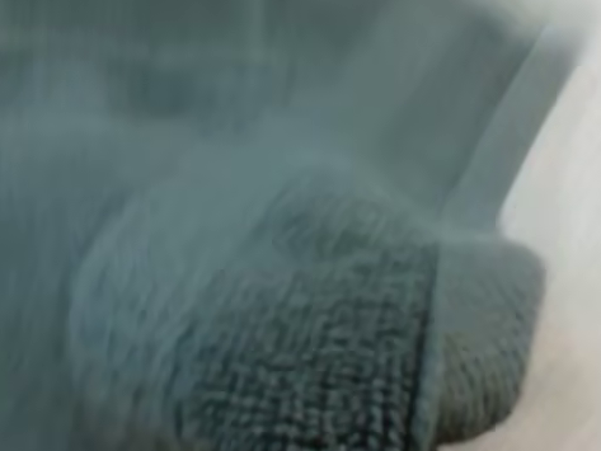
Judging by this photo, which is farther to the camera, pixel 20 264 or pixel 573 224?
pixel 573 224

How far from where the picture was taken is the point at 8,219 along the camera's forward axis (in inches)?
7.35

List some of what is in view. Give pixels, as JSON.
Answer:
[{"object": "towel", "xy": [289, 365]}]

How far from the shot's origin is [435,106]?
0.210 metres

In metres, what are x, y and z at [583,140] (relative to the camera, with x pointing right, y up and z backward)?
(0.109, 0.033, -0.298)

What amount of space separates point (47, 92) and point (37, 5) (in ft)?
0.077

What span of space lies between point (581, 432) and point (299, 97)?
0.162 m

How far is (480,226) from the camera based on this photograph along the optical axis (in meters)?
0.205

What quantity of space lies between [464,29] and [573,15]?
0.113 m

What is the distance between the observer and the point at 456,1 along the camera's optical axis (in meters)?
0.217

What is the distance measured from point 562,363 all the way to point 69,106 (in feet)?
0.626

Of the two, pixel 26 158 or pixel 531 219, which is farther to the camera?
pixel 531 219

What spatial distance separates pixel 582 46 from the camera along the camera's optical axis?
11.99 inches

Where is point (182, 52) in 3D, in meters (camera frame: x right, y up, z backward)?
(-0.030, 0.045, -0.204)

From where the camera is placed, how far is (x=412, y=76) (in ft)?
0.692

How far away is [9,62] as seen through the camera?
0.199m

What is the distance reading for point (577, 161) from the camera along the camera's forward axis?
297 mm
